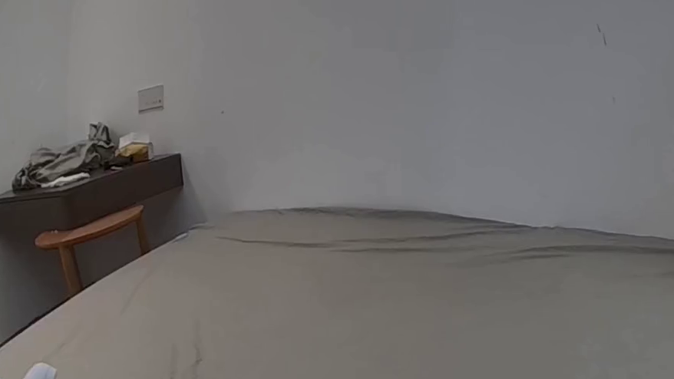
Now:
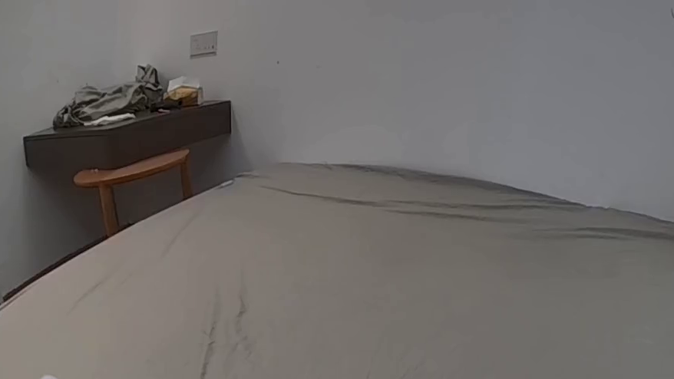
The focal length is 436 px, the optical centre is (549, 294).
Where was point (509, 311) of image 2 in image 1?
[454, 338]
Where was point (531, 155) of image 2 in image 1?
[474, 182]
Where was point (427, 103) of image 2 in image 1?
[369, 141]
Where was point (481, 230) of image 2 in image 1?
[428, 261]
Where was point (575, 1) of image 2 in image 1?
[503, 27]
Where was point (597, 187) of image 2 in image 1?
[542, 207]
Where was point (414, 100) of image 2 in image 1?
[356, 139]
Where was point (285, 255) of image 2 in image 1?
[238, 303]
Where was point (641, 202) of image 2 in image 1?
[587, 218]
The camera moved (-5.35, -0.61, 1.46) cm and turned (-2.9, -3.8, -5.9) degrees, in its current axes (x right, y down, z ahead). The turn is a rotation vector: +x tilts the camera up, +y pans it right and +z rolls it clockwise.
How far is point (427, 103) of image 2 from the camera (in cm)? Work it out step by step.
Same point in image 1: (369, 141)
Lens distortion: too large to triangulate
Depth ≈ 132.1 cm
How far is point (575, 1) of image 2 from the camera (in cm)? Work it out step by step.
Same point in image 1: (503, 27)
Lens distortion: too large to triangulate
Depth ≈ 113.6 cm
